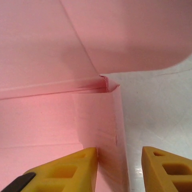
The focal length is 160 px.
The paper box at column 34, row 48 lies ahead of the gripper tips, along the gripper axis, by 0.06 m.
To face the paper box at column 34, row 48 head-on, the hand should translate 0.07 m to the left and 0.05 m up.
